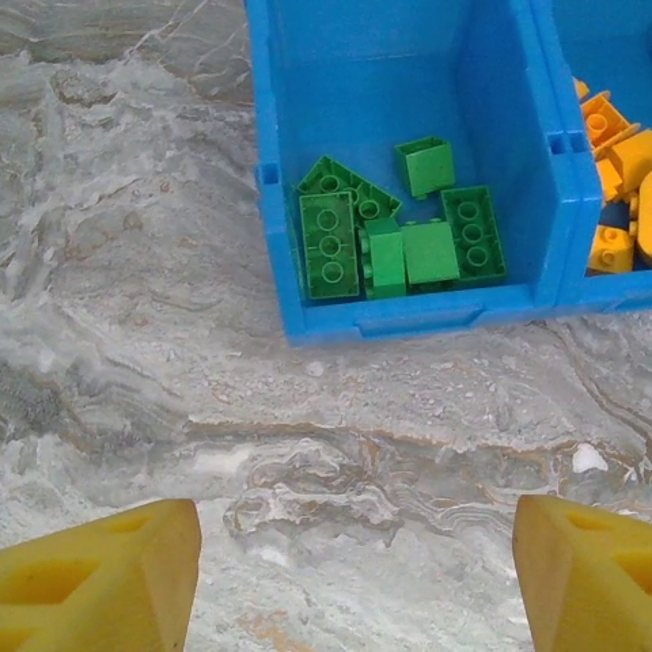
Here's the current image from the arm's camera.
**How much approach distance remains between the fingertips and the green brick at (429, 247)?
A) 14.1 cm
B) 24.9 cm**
B) 24.9 cm

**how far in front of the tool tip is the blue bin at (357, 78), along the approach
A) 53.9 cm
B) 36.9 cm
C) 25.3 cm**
B) 36.9 cm

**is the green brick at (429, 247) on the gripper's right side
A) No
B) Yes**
B) Yes

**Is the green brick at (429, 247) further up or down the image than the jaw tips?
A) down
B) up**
B) up

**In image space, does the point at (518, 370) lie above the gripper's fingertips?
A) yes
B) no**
A) yes

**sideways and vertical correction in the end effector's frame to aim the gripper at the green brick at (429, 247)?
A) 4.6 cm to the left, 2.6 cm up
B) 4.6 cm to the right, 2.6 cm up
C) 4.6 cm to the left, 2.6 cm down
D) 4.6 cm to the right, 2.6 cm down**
D) 4.6 cm to the right, 2.6 cm down

